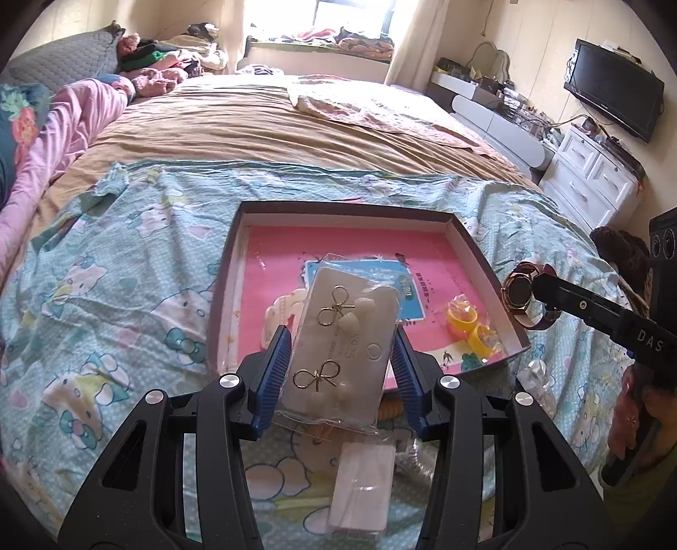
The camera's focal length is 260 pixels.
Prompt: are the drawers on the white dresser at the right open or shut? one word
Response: Shut

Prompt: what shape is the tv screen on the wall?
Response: flat rectangle

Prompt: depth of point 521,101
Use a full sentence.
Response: From the viewpoint of this photo, point 521,101 is 1383 mm away.

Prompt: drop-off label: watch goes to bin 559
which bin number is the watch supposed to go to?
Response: The watch goes to bin 559.

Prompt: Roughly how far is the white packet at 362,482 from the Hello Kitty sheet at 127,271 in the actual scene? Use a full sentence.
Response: As the crow flies, the white packet at 362,482 to the Hello Kitty sheet at 127,271 is 323 mm.

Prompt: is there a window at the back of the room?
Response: Yes, there's a bright window at the back.

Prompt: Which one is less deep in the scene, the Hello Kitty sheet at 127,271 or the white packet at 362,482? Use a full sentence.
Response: Of the Hello Kitty sheet at 127,271 and the white packet at 362,482, the one in front from the camera's view is the white packet.

